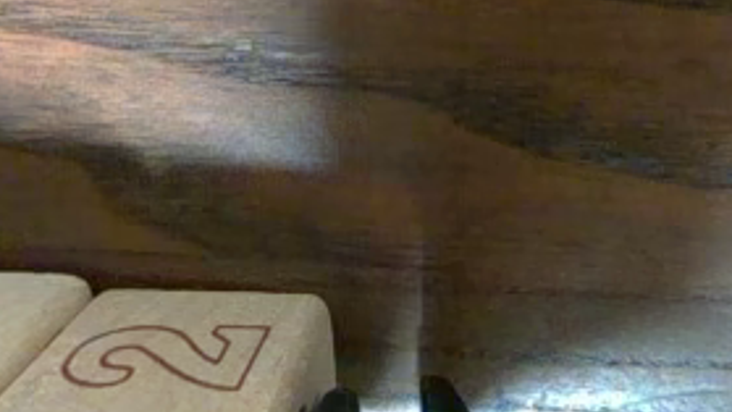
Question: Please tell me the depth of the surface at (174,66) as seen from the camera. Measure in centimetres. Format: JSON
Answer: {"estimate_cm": 9.4}

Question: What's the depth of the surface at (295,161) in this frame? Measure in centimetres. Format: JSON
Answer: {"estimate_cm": 9.5}

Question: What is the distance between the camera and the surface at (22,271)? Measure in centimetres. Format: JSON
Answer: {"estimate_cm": 10.8}

